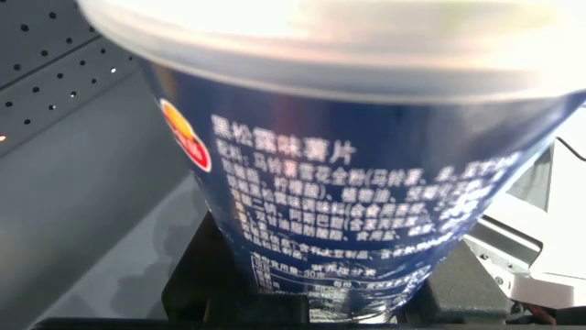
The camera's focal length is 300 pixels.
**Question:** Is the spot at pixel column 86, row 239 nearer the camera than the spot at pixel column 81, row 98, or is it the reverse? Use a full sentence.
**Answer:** The spot at pixel column 86, row 239 and the spot at pixel column 81, row 98 differ in depth, and the closer of them is the spot at pixel column 86, row 239.

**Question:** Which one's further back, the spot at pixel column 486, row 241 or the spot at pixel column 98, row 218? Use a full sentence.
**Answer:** Out of the spot at pixel column 486, row 241 and the spot at pixel column 98, row 218, the one further from the camera is the spot at pixel column 486, row 241.

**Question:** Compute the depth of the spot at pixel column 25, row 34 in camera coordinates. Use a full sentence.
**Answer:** The spot at pixel column 25, row 34 has a depth from the camera of 26.1 centimeters.

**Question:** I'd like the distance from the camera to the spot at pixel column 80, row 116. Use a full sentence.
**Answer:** The distance between the lens and the spot at pixel column 80, row 116 is 31.1 centimeters.

